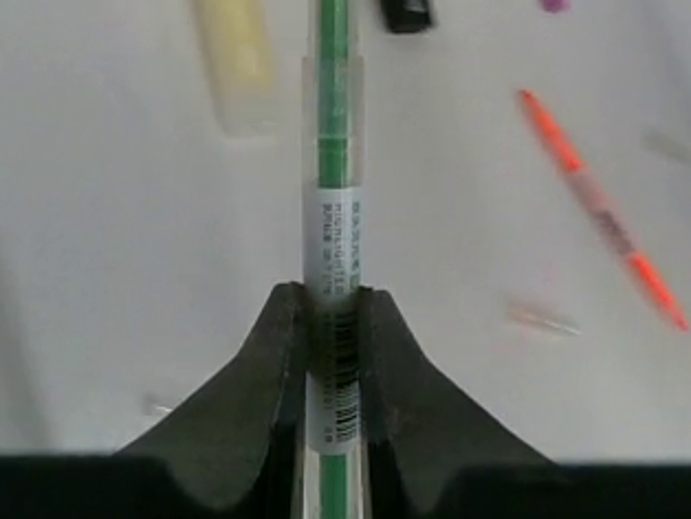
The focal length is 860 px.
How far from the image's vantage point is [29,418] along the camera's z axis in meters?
0.27

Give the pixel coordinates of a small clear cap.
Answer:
(542,319)

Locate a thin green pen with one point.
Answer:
(331, 108)

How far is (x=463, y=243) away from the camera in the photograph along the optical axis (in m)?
0.36

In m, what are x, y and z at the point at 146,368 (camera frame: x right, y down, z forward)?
(-0.066, 0.036, 0.289)

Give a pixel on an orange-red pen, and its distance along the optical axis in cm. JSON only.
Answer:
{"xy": [601, 207], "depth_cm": 40.5}

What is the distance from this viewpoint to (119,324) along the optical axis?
28.9cm

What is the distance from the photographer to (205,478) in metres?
0.07

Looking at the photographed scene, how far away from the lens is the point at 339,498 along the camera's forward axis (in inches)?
6.04

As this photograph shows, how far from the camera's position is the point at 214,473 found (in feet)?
0.24

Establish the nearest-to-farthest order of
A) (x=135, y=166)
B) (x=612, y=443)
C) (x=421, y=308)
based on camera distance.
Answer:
(x=135, y=166) < (x=421, y=308) < (x=612, y=443)

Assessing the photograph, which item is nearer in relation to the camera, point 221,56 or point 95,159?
point 95,159

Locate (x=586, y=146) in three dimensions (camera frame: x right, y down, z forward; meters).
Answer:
(0.117, -0.055, 0.413)

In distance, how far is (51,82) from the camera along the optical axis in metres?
0.30

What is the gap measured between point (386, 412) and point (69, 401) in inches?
8.13

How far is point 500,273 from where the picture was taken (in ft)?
1.21

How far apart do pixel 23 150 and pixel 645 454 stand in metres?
0.29

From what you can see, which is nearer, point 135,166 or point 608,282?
point 135,166

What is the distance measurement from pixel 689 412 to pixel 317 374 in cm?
30.9

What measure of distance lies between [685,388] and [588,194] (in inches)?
3.96
